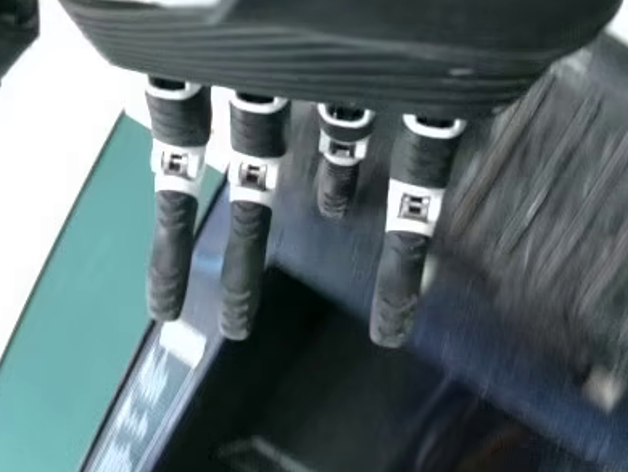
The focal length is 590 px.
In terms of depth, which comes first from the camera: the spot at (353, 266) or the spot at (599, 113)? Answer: the spot at (599, 113)
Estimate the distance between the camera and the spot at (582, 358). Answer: 18.8 cm
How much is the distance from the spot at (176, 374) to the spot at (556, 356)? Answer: 15.7 cm
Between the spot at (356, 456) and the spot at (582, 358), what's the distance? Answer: 41.0 cm
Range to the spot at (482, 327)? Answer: 22.4 cm
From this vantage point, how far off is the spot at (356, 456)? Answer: 55.6 cm
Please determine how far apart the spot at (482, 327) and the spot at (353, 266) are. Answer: 5.6 cm
